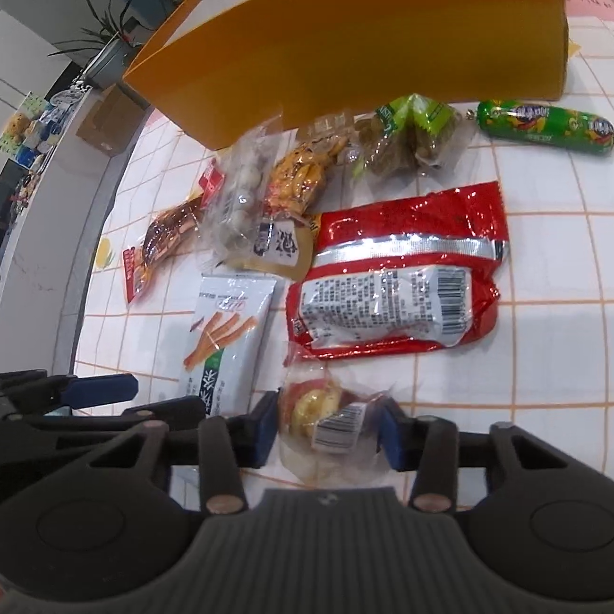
How wide do my fingers need to spread to hold the red snack bag at pixel (399, 278)? Answer in a sentence.
Answer: The real width of the red snack bag at pixel (399, 278) is roughly 7.5 cm.
camera to the red snack bag at pixel (399, 278) distance pls
Answer in a sentence.
Answer: Along the camera's viewing axis, the red snack bag at pixel (399, 278) is 15.3 cm out.
What is the Euclidean distance between the orange box at pixel (307, 58) and the green sausage at pixel (514, 120)? Answer in a sentence.
Answer: The straight-line distance between the orange box at pixel (307, 58) and the green sausage at pixel (514, 120) is 12.7 cm.
